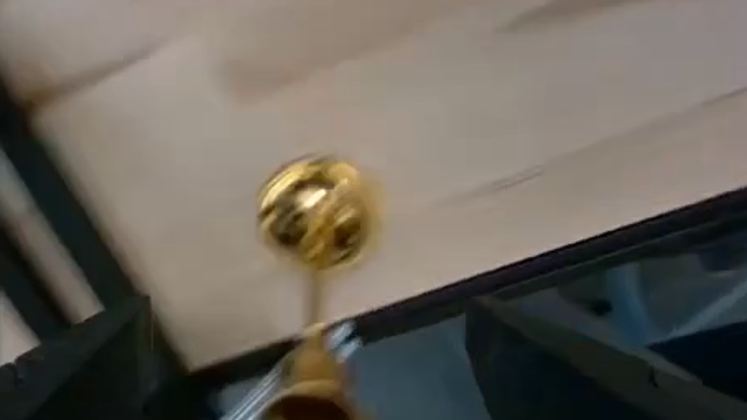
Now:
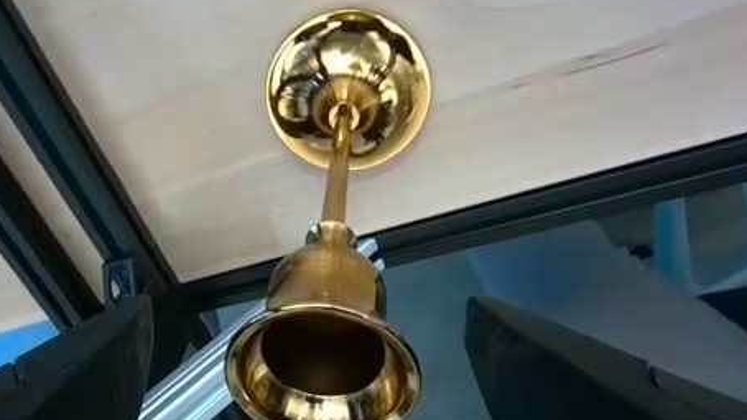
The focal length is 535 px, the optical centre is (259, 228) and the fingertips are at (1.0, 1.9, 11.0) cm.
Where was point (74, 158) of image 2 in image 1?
[107, 274]
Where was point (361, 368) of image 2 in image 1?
out of view
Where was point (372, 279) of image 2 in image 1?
[341, 367]
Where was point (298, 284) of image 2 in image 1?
[293, 376]
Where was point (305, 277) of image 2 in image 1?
[297, 371]
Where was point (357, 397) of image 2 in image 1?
out of view
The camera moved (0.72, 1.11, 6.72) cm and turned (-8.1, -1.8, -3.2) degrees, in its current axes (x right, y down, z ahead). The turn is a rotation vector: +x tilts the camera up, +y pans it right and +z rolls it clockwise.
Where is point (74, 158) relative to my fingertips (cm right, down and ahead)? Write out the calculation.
In image 1: (107, 274)
Lens distortion: small
Without the rotation = (107, 274) rotated by (8.1, 1.8, 3.2) degrees = (125, 190)
Shift in x = 125 - 74 = 51 px
Pixels from centre = 125 - 259 = -134 px
Depth = (focal length · move right - pixels from centre · move ahead) / shift = (535 · 0.72 - (-134) · 6.72) / 51 = (385.2 - (-900.48)) / 51 = 1285.68 / 51 = 25.2 cm
Right of the camera = (x - centre x) · depth / focal length = (74 - 259) · 25.2 / 535 = -8.7 cm
Down from the camera = (y - centre y) · depth / focal length = (158 - 228) · 25.2 / 535 = -3.3 cm
Offset = (right, down, depth) - fingertips = (-8.7, -3.3, 25.2) - (1.0, 1.9, 11.0) = (-9.7, -5.2, 14.2) cm
Between the fingers? no
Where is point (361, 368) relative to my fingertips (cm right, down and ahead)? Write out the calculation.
In image 1: out of view, so can't triangulate
Depth ≈ 9.4 cm
Right of the camera = (x - centre x) · depth / focal length = (361 - 259) · 9.4 / 535 = 1.8 cm
Down from the camera = (y - centre y) · depth / focal length = (368 - 228) · 9.4 / 535 = 2.5 cm
Offset = (right, down, depth) - fingertips = (1.8, 2.5, 9.4) - (1.0, 1.9, 11.0) = (0.8, 0.6, -1.6) cm
Between the fingers? yes
